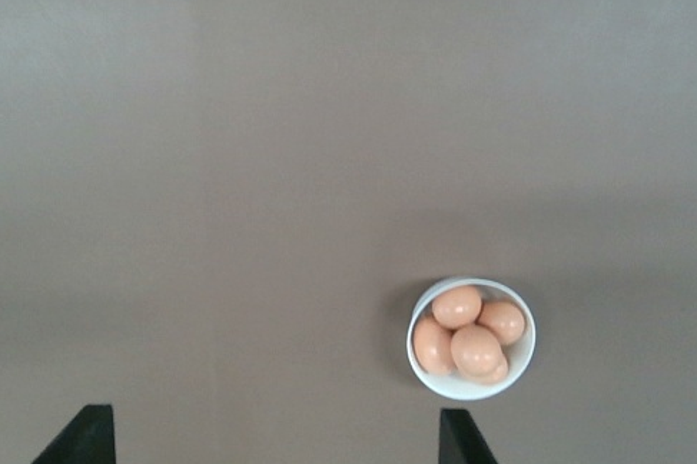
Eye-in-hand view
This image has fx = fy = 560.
- Estimate the distance that separates the white bowl near (452,387) and the egg near (455,308).
a. 145 millimetres
b. 82 millimetres
- b.
- Is the egg near (455,308)'s width under 60 millimetres?
a. Yes
b. No
- a.
- How far away does the white bowl sit from the point where this was shot?
a. 299 millimetres
b. 521 millimetres
- b.
